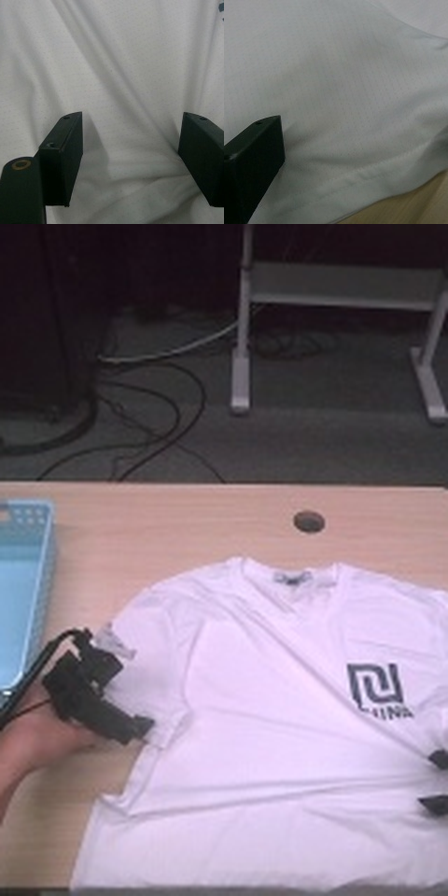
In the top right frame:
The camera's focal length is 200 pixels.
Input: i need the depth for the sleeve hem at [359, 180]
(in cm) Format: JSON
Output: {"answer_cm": 11.3}
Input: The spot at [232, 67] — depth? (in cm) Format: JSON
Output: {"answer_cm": 13.1}
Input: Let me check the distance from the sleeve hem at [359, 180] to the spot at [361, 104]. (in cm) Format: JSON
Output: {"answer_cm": 4.5}
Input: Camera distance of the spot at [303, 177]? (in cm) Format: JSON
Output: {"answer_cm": 11.8}
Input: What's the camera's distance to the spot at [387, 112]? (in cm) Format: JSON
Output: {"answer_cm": 12.2}
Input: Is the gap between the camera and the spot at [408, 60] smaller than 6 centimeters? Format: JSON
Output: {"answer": false}
